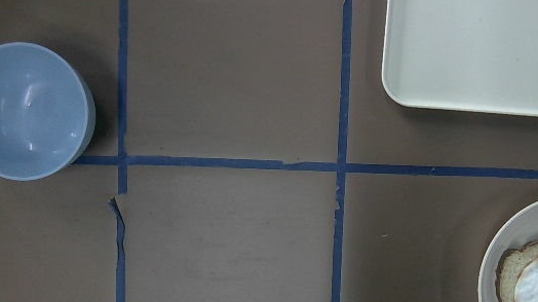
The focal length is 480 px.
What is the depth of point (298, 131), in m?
0.519
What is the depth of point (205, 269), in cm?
53.0
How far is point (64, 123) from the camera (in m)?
0.510
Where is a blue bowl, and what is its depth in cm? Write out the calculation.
Location: (45, 99)
Edges: (47, 49), (47, 175)
Apparent size = 175 - 49 = 126 px
Physical size ≈ 12.5 cm
Distance from the camera = focal length · physical size / apparent size = 480 · 12.5 / 126 = 47.6 cm
